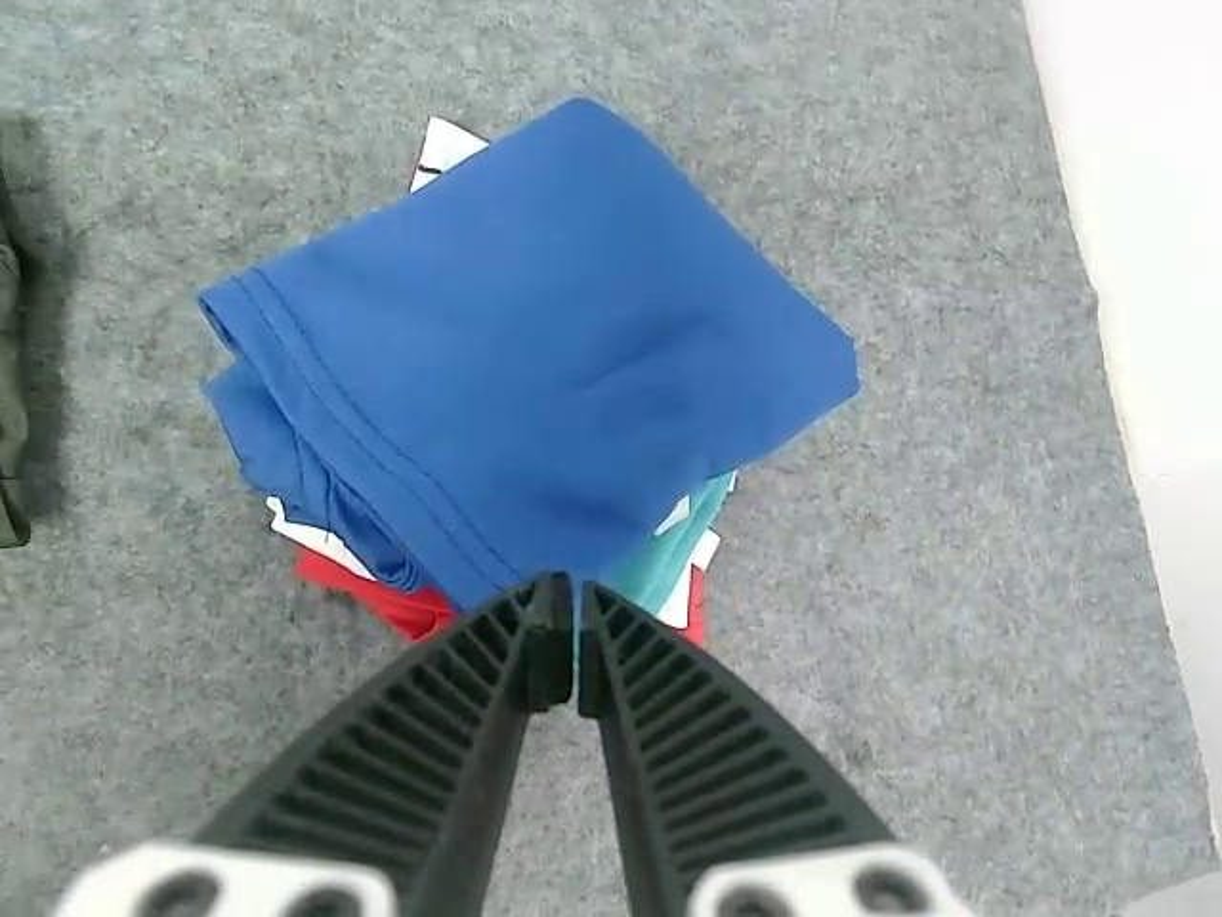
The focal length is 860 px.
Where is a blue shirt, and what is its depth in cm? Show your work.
Position in the image: (537, 363)
Edges: (271, 500), (755, 250)
Size in the image = sqrt((755 - 271)^2 + (500 - 250)^2) = 545 px
True size ≈ 17.5 cm
Distance = focal length * true size / size in the image = 860 * 17.5 / 545 = 27.6 cm
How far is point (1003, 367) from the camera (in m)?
0.434
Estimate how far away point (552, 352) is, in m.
0.271
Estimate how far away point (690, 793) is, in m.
0.089
